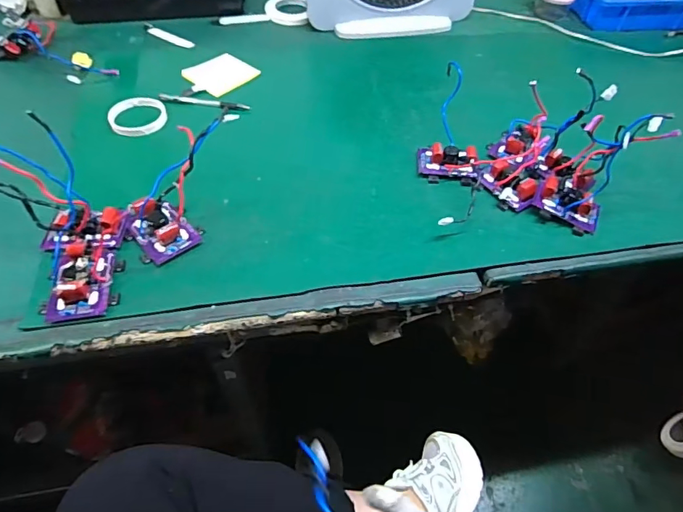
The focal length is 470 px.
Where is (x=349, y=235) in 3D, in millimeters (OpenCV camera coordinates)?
(13, -29, 664)

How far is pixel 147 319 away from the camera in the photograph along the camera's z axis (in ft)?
1.86

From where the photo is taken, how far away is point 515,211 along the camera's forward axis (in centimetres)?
68.3

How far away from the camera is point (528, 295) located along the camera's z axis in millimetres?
1274

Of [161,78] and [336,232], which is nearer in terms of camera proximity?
[336,232]

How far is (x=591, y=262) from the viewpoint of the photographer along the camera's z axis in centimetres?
62.3

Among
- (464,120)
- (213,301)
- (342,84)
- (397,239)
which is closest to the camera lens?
(213,301)

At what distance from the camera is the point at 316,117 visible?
821 millimetres

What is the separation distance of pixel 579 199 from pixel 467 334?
71.1 cm

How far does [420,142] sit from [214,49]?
507mm

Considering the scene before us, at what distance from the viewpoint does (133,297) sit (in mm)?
588

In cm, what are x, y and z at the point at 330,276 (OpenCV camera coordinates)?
(-1.3, 2.6, 61.8)

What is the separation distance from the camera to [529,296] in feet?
4.18

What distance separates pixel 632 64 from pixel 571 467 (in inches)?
40.45

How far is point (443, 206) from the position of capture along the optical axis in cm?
68.8

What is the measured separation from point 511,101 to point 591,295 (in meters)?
0.55

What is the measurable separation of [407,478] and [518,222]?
0.40 metres

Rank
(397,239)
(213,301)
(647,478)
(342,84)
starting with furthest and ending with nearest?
(647,478) → (342,84) → (397,239) → (213,301)

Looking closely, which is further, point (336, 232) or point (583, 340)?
point (583, 340)

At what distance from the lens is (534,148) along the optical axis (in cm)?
70.3

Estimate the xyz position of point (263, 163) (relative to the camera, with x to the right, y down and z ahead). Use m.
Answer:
(-0.120, -0.144, 0.744)

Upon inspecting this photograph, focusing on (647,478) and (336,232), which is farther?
(647,478)

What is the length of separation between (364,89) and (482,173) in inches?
11.65
